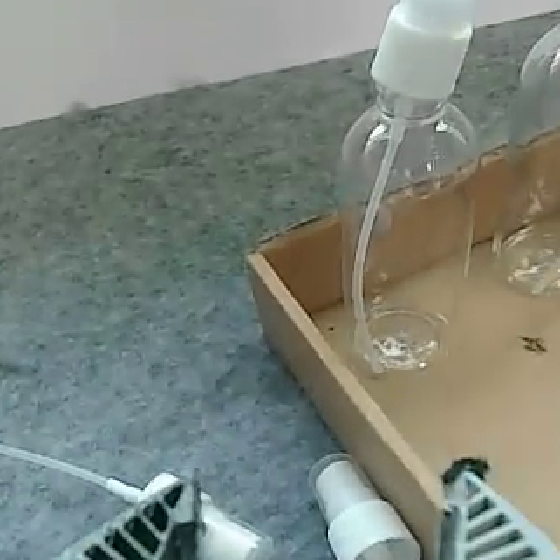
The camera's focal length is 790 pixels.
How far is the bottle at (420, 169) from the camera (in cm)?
23.3
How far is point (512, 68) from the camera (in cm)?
40.7
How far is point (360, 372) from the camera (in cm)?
28.8
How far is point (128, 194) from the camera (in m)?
0.386
